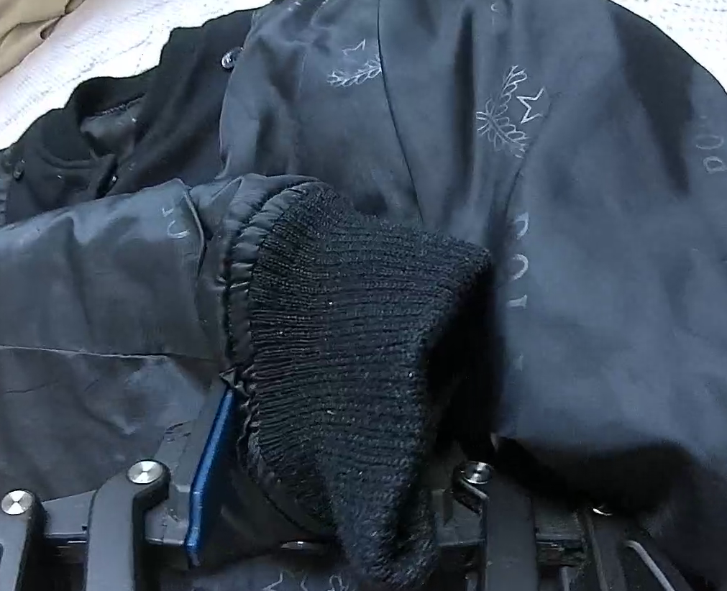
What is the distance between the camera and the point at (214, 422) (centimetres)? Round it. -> Maybe 9 centimetres.
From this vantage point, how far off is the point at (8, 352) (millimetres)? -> 122 millimetres from the camera.
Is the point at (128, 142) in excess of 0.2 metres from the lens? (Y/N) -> Y
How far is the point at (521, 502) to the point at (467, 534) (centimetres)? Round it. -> The distance is about 1 centimetre.
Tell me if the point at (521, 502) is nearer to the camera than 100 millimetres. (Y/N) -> Y
